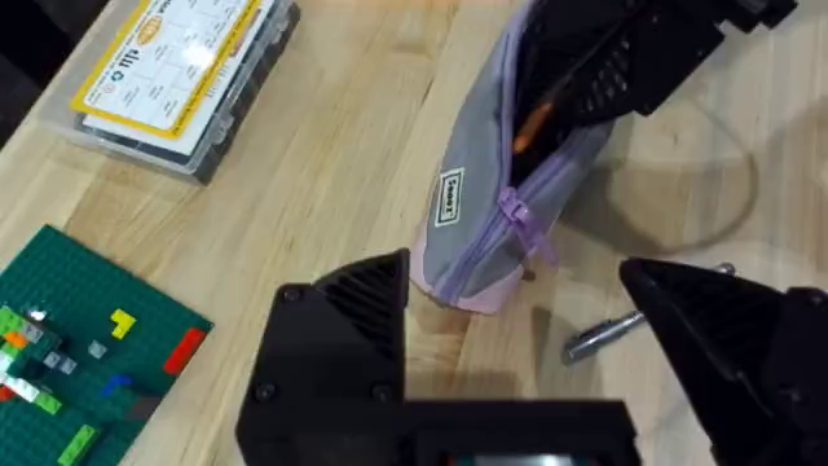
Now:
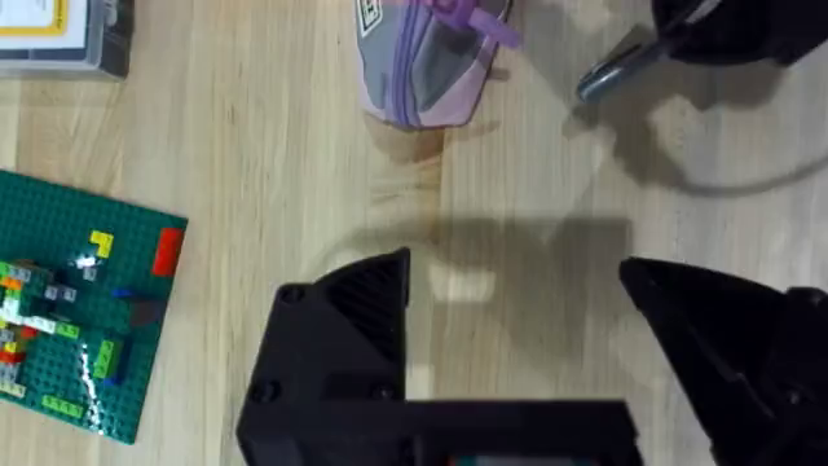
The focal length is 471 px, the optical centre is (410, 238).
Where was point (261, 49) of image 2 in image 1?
[334, 200]
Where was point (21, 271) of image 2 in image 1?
[33, 329]
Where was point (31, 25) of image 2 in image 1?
[151, 124]
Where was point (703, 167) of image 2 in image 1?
[681, 410]
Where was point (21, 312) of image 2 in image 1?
[10, 371]
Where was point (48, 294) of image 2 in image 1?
[48, 360]
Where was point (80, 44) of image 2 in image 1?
[187, 152]
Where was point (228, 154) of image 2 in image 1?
[274, 277]
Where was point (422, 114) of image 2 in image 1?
[462, 299]
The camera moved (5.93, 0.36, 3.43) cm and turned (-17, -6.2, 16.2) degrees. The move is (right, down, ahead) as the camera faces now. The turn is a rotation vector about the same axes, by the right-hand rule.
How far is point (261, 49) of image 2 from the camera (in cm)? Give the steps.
In image 1: (334, 200)
Lens distortion: small
Without the rotation = (334, 200) rotated by (17, 6.2, -16.2) degrees = (354, 72)
Disparity in x = 354 - 261 = 93 px
Pixels from centre = 354 - 410 = -56 px
Depth = (focal length * move right - pixels from centre * move ahead) / disparity = (471 * 5.93 - (-56) * 3.43) / 93 = (2793.03 - (-192.08)) / 93 = 2985.11 / 93 = 32.1 cm
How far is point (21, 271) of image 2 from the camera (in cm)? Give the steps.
In image 1: (33, 329)
Lens distortion: small
Without the rotation = (33, 329) rotated by (17, 6.2, -16.2) degrees = (139, 272)
Disparity in x = 139 - 21 = 118 px
Pixels from centre = 139 - 410 = -271 px
Depth = (focal length * move right - pixels from centre * move ahead) / disparity = (471 * 5.93 - (-271) * 3.43) / 118 = (2793.03 - (-929.53)) / 118 = 3722.56 / 118 = 31.5 cm
